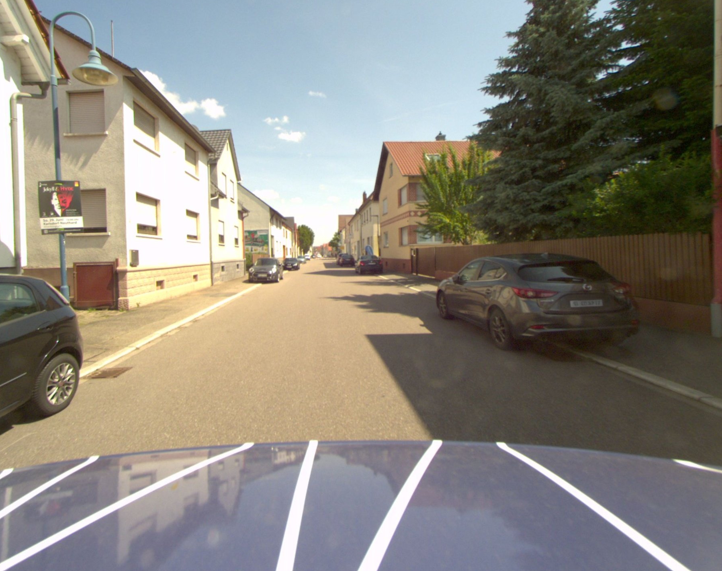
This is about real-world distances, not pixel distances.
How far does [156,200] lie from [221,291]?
5.64m

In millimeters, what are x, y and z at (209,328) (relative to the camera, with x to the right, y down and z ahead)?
(-3658, 1023, 8438)

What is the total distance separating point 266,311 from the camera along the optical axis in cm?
1088

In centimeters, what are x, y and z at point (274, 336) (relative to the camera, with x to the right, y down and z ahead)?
(-184, 105, 753)

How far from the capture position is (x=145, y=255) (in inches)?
423

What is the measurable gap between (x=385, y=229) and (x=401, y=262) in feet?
18.9

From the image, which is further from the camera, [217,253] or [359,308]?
[217,253]

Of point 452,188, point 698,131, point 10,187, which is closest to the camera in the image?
point 10,187

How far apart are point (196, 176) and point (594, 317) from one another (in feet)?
52.1

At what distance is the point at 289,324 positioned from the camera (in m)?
8.68

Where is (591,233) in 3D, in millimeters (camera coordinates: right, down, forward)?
(5043, -1211, 8853)

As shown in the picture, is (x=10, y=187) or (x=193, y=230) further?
(x=193, y=230)

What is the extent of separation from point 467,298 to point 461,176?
39.6 feet

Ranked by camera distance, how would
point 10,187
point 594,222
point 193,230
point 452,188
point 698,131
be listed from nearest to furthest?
point 10,187, point 594,222, point 698,131, point 193,230, point 452,188

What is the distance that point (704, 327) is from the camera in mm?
6658

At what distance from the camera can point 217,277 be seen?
18717mm

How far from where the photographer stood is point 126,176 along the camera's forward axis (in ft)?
31.3

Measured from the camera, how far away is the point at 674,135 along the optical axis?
9.04m

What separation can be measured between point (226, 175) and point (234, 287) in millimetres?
7454

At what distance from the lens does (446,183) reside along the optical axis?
16872 mm

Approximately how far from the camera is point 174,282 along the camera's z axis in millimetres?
13017

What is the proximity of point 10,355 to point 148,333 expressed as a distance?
5.04 metres

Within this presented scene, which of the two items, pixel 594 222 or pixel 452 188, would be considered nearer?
pixel 594 222
